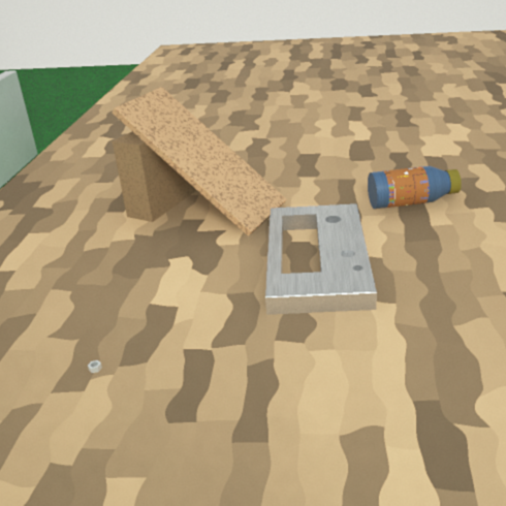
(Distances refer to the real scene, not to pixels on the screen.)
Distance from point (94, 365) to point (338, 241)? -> about 27.6cm
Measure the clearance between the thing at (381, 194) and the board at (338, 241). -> about 2.6cm
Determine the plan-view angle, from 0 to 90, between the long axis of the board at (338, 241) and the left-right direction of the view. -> about 87 degrees
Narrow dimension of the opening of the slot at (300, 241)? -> about 4.0cm
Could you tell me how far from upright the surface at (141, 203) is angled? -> about 0 degrees
